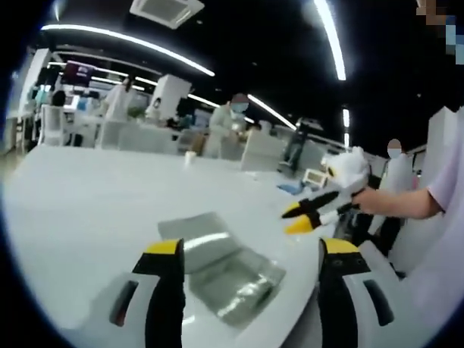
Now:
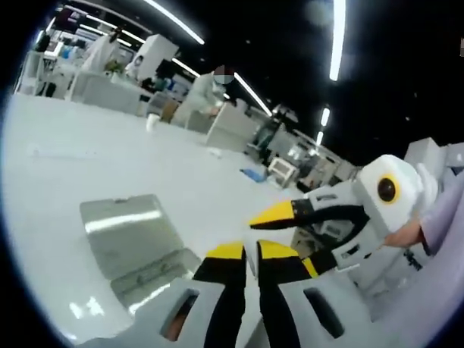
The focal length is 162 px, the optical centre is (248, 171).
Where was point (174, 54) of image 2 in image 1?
[189, 90]
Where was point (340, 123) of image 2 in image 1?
[362, 120]
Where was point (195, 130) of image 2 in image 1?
[228, 159]
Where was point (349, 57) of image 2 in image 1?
[351, 56]
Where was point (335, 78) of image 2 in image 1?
[344, 78]
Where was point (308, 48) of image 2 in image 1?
[310, 56]
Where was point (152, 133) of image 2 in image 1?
[191, 167]
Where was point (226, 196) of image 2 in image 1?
[269, 210]
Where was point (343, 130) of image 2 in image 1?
[366, 126]
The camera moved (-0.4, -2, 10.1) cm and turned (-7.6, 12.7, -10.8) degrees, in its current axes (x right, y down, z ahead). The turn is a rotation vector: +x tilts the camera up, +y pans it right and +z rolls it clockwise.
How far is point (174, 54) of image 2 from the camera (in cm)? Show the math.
Same point in image 1: (189, 90)
Lens distortion: too large to triangulate
Estimated depth ≈ 369.8 cm
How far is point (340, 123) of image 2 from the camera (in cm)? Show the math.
Same point in image 1: (362, 120)
Lens distortion: too large to triangulate
Estimated depth ≈ 400.1 cm
